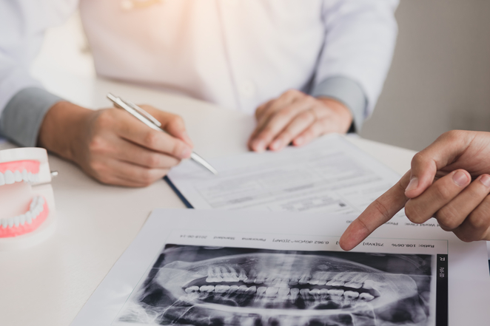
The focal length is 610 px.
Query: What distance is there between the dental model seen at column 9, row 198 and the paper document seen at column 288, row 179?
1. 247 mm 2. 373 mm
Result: 1
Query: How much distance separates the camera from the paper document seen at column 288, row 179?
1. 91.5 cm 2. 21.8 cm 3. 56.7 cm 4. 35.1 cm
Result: 3
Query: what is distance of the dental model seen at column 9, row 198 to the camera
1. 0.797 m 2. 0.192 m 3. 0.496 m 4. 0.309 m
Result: 3
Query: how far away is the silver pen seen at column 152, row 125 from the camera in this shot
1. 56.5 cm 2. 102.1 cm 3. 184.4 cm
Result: 1
